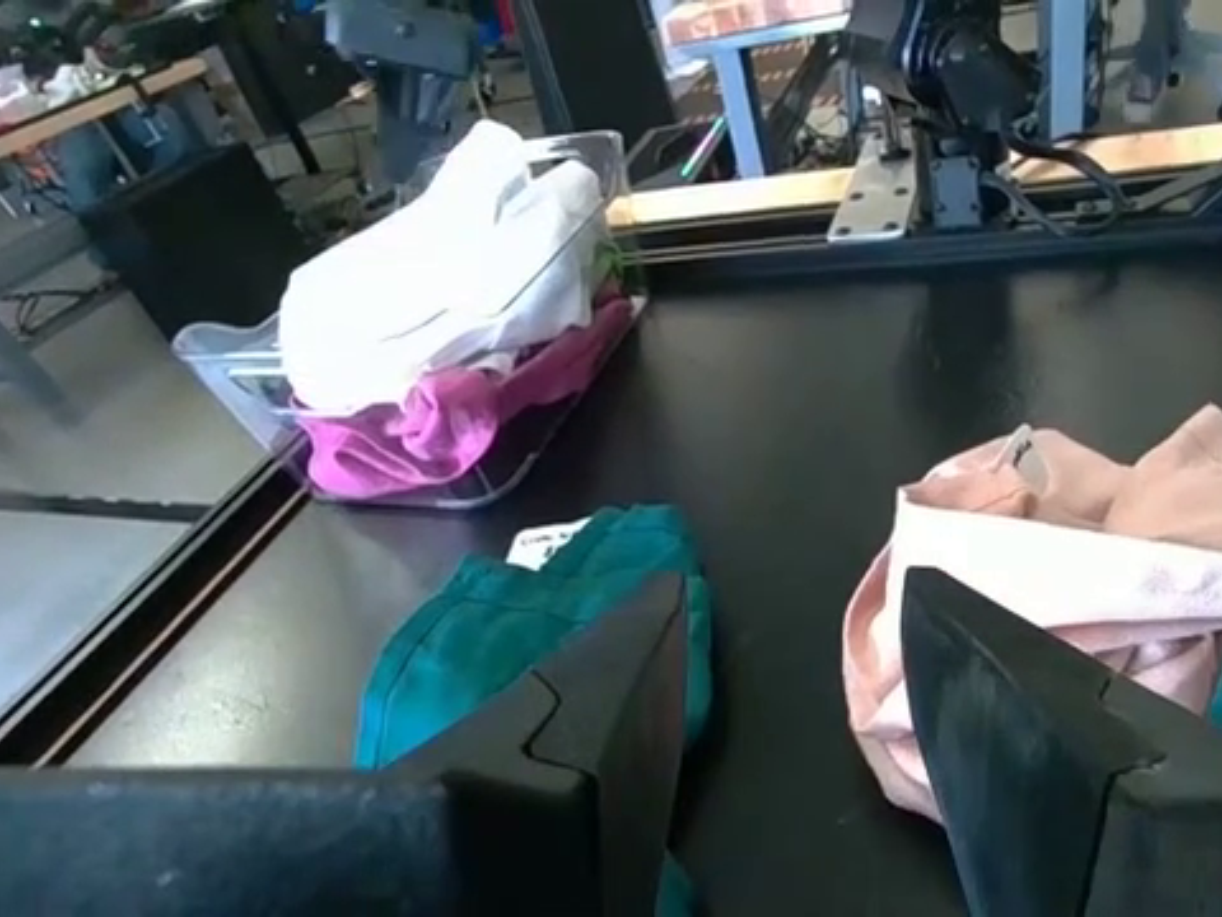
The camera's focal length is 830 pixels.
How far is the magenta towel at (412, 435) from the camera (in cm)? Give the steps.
Actual size ≈ 17.1 cm
Edge pixels: (309, 474), (597, 366)
Size in the image = √((597 − 309)² + (474 − 366)²) = 308 px
Distance from the camera = focal length × actual size ÷ size in the image = 830 × 17.1 ÷ 308 = 46.1 cm
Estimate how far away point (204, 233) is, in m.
3.157
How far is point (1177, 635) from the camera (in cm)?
22.2
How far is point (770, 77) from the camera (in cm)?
186.1
